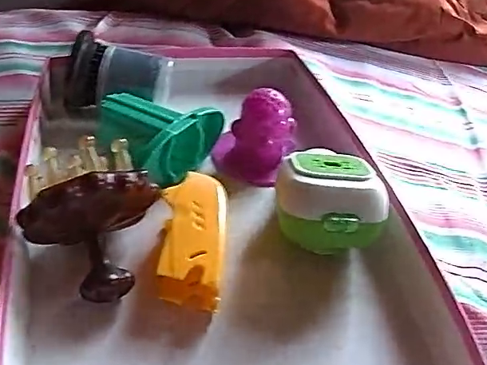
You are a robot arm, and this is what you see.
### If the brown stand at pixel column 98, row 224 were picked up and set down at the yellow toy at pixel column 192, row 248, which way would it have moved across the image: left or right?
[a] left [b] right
[b]

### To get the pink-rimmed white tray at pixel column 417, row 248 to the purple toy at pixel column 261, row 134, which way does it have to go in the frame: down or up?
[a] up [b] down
[a]

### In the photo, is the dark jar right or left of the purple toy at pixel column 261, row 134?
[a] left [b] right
[a]

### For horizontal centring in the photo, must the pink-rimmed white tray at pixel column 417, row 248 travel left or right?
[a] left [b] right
[a]

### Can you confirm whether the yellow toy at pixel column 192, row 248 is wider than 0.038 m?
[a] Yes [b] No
[b]

